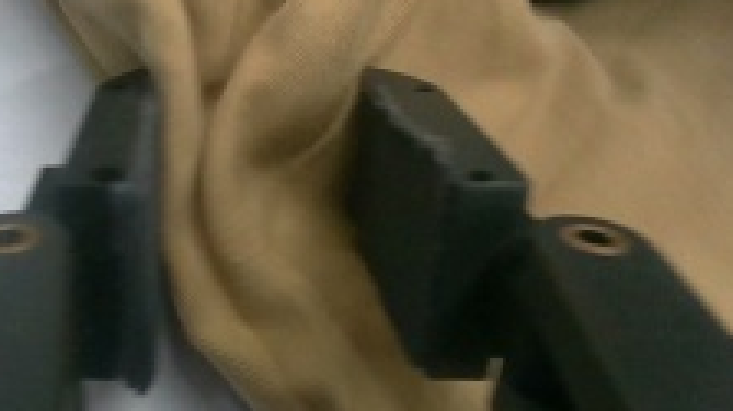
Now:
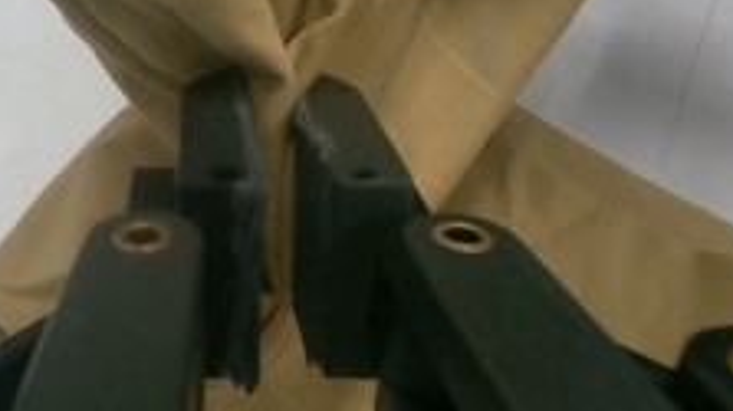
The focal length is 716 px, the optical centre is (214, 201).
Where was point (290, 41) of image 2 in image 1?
moved
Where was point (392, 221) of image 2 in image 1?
on the gripper
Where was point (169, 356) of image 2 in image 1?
on the gripper
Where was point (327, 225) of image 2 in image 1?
on the gripper
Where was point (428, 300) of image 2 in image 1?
on the gripper
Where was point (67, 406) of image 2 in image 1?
on the gripper
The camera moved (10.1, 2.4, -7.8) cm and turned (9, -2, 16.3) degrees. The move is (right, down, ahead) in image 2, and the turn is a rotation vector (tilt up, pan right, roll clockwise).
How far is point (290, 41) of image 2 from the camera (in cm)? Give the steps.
In image 1: it moved, so can't triangulate
Depth ≈ 10.8 cm
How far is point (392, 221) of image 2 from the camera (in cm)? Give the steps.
In image 1: it moves with the camera, so can't triangulate
Depth ≈ 8.2 cm
